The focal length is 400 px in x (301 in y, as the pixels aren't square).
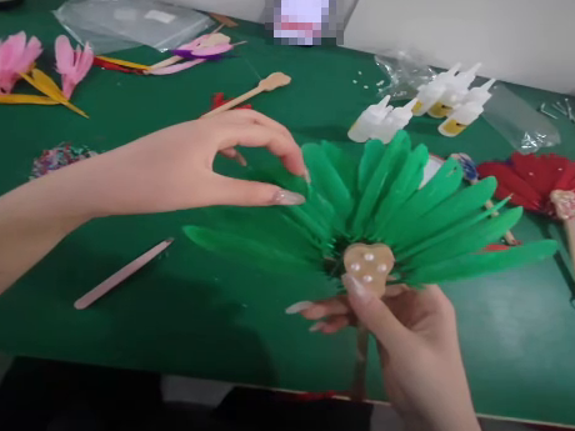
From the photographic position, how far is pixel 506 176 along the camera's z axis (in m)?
0.49

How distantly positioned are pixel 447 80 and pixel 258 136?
402 millimetres

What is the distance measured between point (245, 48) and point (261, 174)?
1.379ft

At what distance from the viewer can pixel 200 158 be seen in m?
0.20

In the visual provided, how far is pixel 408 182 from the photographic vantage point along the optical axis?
0.23m

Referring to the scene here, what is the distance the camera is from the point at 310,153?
23.2 centimetres

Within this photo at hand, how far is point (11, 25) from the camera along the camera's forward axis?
49.1cm

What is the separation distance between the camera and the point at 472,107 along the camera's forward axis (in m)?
0.48

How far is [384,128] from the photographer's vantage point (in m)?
0.46

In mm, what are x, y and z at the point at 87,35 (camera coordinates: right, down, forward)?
(-275, -323, 489)

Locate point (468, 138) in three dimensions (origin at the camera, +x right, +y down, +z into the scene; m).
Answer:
(0.267, -0.150, 0.550)

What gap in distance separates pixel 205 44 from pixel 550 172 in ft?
1.75

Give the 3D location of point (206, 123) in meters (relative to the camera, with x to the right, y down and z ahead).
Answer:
(-0.043, -0.065, 0.203)

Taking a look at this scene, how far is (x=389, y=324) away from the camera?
252mm

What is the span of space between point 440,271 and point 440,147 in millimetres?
354

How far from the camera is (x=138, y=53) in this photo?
0.49 meters
